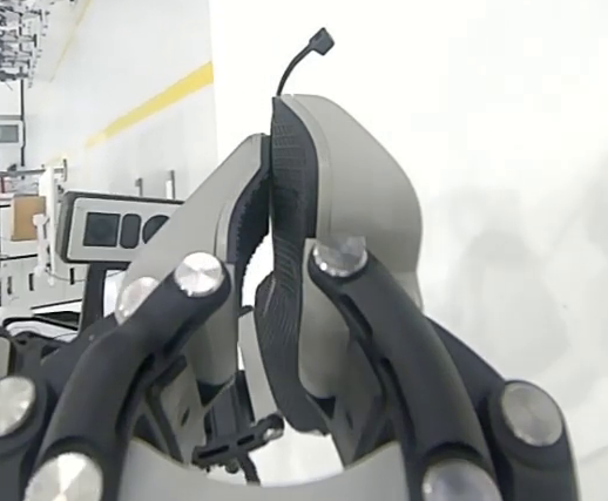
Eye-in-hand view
Input: Out of point (338,25) and point (311,286), which is closer in?
(1) point (338,25)
(2) point (311,286)
Output: (2)
Input: How far off is point (579,204) from whoever took this picture?
(1) 18.6 inches
(2) 8.7 inches
(3) 12.7 inches
Output: (2)
Input: Which of the two, point (552,11) or point (263,151), is further from the camera?
(1) point (263,151)
(2) point (552,11)
Output: (2)
